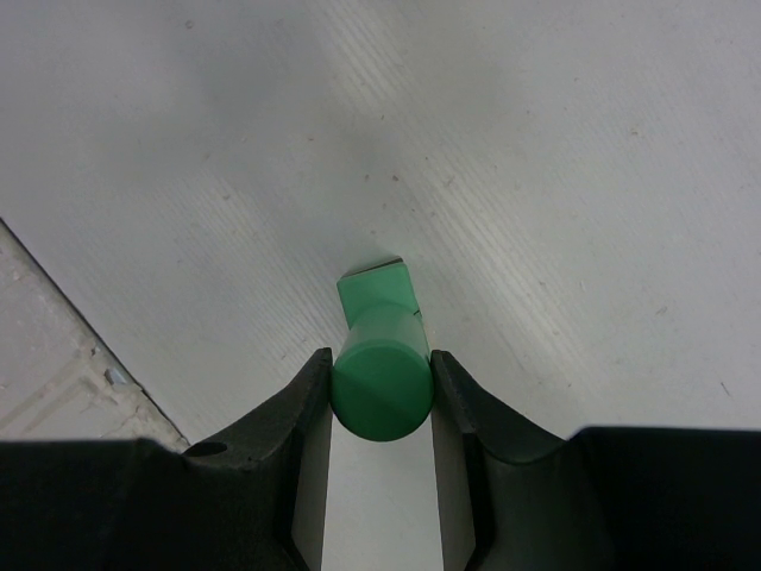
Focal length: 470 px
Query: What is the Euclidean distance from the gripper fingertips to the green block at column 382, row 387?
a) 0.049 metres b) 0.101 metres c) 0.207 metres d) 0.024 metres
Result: d) 0.024 metres
